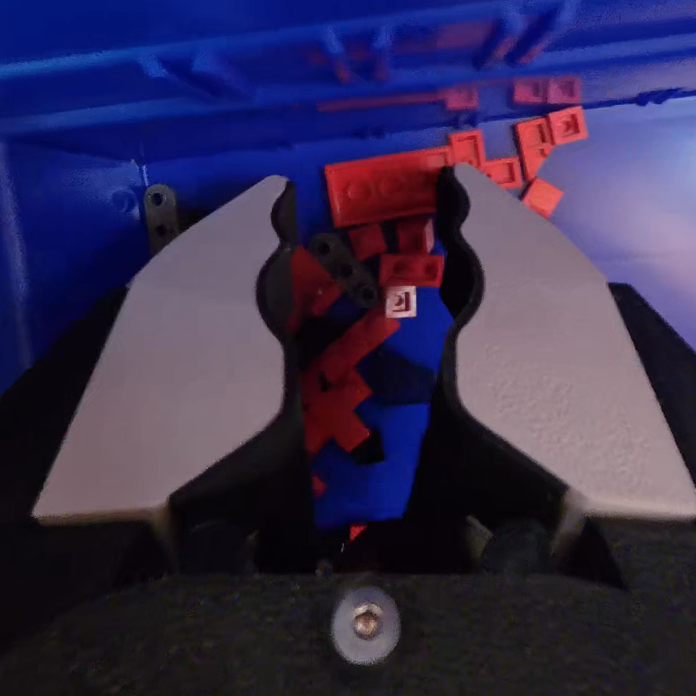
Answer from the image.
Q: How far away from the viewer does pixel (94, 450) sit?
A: Approximately 0.074 m.
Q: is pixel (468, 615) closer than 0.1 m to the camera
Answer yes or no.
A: Yes
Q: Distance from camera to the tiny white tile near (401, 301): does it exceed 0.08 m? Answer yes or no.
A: Yes
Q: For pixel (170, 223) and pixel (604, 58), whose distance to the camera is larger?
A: I think pixel (170, 223).
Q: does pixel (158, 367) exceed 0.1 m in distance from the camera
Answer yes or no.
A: No
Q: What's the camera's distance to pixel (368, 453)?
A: Approximately 0.162 m.
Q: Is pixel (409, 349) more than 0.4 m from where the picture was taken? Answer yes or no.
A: No
